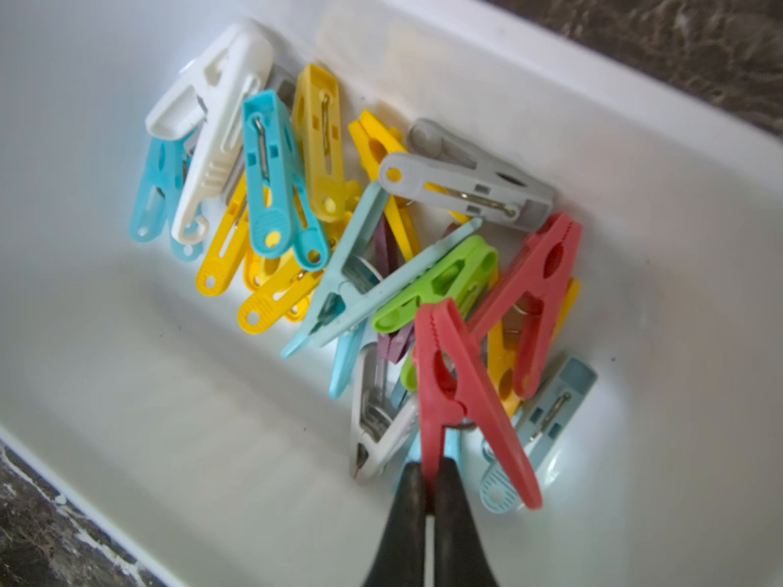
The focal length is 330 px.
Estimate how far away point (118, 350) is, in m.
0.149
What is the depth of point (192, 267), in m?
0.161
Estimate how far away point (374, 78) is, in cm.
11.2
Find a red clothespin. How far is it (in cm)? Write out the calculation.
Pixel: (534, 282)
Edges: (492, 290), (561, 311)
Size in the image = √((561 - 492)² + (311 - 290)²) = 72 px
Physical size ≈ 2.3 cm
Distance from the camera = focal length × physical size / size in the image = 330 × 2.3 / 72 = 10.5 cm
